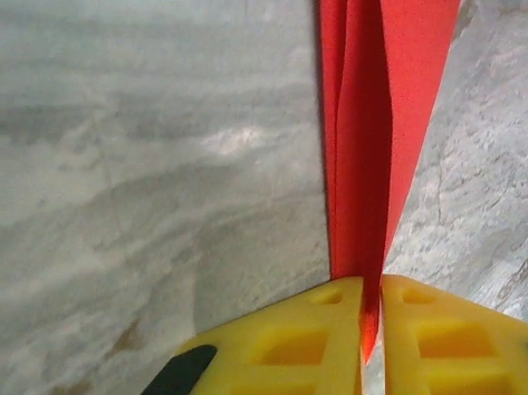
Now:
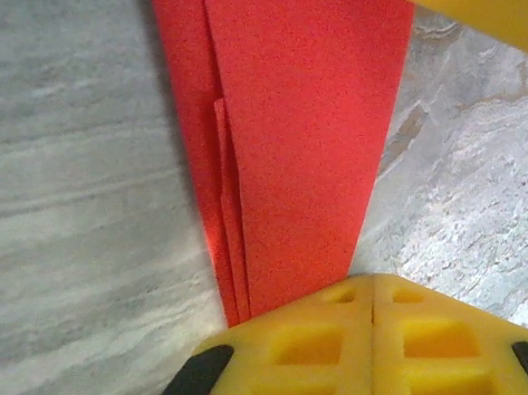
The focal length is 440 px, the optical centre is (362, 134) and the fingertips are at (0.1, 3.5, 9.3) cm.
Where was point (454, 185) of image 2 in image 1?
[490, 90]
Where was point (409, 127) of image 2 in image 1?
[463, 15]
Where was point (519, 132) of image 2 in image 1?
out of view
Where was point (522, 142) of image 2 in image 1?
out of view
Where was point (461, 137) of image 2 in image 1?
[500, 42]
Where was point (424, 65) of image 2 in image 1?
out of view
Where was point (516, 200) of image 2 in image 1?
out of view
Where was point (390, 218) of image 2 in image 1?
[440, 103]
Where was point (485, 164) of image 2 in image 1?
[514, 78]
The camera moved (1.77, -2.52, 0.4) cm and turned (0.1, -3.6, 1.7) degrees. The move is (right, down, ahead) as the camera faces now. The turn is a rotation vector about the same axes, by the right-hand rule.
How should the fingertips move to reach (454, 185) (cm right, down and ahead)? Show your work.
In image 1: (490, 90)
Lens distortion: small
With the camera's turn undone = (490, 90) rotated by (-0.1, 3.6, -1.7) degrees = (519, 86)
Disparity in y = 86 − 185 = -99 px
Pixels from centre = 86 − 134 = -48 px
Depth = (focal length × move down − pixels from centre × move ahead) / disparity = (440 × (-2.52) − (-48) × 0.4) / (-99) = (-1108.8 − (-19.2)) / (-99) = -1089.6 / (-99) = 11.0 cm
Right of the camera = (x − centre x) × depth / focal length = (454 − 362) × 11.0 / 440 = 2.3 cm
Down from the camera = (y − centre y) × depth / focal length = (185 − 134) × 11.0 / 440 = 1.3 cm
From the fingertips = (right, down, depth) − fingertips = (2.3, 1.3, 11.0) − (0.1, 3.5, 9.3) = (2.2, -2.2, 1.7) cm
Would closing now pinch that exact spot? no
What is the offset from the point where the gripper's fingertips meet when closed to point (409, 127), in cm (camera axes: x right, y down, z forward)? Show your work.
In image 1: (463, 15)
Lens distortion: small
With the camera's turn undone = (463, 15) rotated by (-0.1, 3.6, -1.7) degrees = (489, 10)
Disparity in y = 10 − 127 = -117 px
Pixels from centre = 10 − 134 = -124 px
Depth = (focal length × move down − pixels from centre × move ahead) / disparity = (440 × (-2.52) − (-124) × 0.4) / (-117) = (-1108.8 − (-49.6)) / (-117) = -1059.2 / (-117) = 9.1 cm
Right of the camera = (x − centre x) × depth / focal length = (409 − 362) × 9.1 / 440 = 1.0 cm
Down from the camera = (y − centre y) × depth / focal length = (127 − 134) × 9.1 / 440 = -0.1 cm
From the fingertips = (right, down, depth) − fingertips = (1.0, -0.1, 9.1) − (0.1, 3.5, 9.3) = (0.9, -3.6, -0.2) cm
Would closing now pinch that exact spot? no
